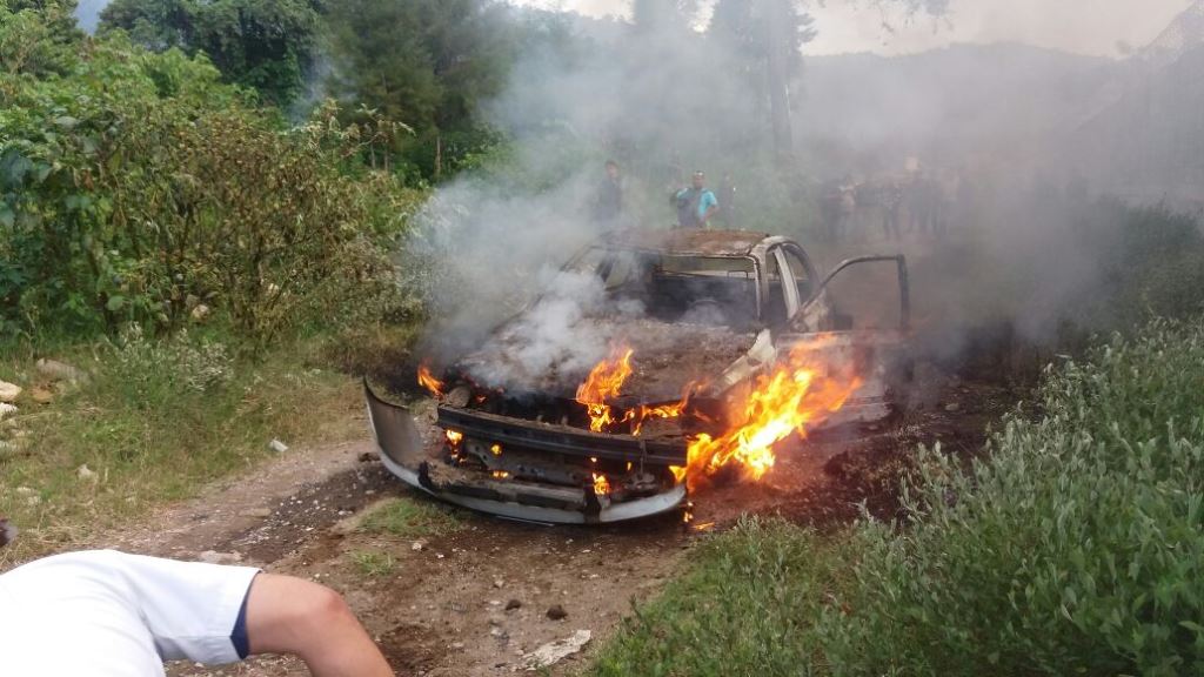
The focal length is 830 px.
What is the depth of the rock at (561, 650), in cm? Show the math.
Endpoints: (522, 667), (592, 635)
Real span: about 36.8 cm
Span in the image = sqrt((592 - 522)^2 + (667 - 635)^2) = 77 px
Depth = focal length * real span / span in the image = 830 * 36.8 / 77 = 396.7 cm
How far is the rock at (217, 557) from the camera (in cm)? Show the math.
Endpoints: (197, 555), (242, 559)
Real span: about 27.3 cm
Span in the image = sqrt((242 - 197)^2 + (559 - 555)^2) = 45 px
Depth = focal length * real span / span in the image = 830 * 27.3 / 45 = 503.5 cm
